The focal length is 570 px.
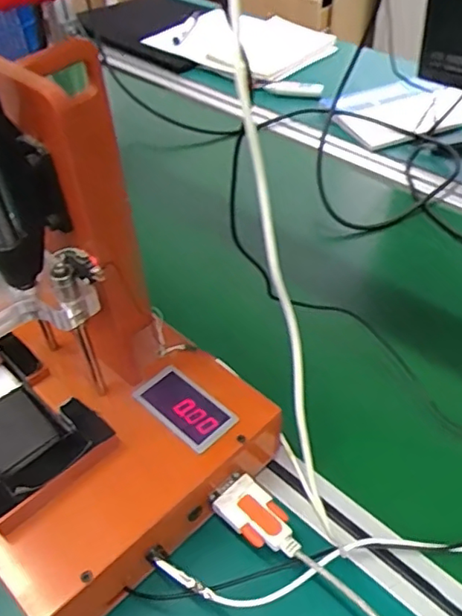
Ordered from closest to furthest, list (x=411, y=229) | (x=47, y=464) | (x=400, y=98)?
(x=47, y=464) < (x=411, y=229) < (x=400, y=98)

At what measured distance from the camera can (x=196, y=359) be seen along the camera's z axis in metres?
0.480

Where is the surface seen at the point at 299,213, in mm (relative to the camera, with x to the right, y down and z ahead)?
(86, -119, 738)

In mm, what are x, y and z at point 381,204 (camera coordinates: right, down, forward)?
(239, -164, 937)

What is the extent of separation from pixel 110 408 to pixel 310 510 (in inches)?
7.12

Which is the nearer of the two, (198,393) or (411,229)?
(198,393)

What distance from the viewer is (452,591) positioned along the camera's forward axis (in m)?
0.402

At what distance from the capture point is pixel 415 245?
704 mm

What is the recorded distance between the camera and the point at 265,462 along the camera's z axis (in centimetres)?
46.9

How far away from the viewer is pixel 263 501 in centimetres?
41.4

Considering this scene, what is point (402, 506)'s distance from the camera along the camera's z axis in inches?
18.45

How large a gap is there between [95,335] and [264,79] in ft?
2.345

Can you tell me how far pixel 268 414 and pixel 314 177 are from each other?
398 mm

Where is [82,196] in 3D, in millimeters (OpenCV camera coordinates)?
(-97, -73, 378)

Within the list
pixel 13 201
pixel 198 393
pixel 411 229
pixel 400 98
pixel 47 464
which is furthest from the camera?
pixel 400 98

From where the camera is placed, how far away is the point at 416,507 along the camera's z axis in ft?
1.527

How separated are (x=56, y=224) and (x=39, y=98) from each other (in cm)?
8.1

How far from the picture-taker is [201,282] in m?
0.797

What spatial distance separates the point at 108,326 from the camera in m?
0.457

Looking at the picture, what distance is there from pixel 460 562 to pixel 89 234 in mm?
366

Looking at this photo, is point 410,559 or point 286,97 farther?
point 286,97

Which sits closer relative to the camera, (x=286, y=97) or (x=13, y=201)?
(x=13, y=201)

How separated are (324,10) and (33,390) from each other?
77.34 inches
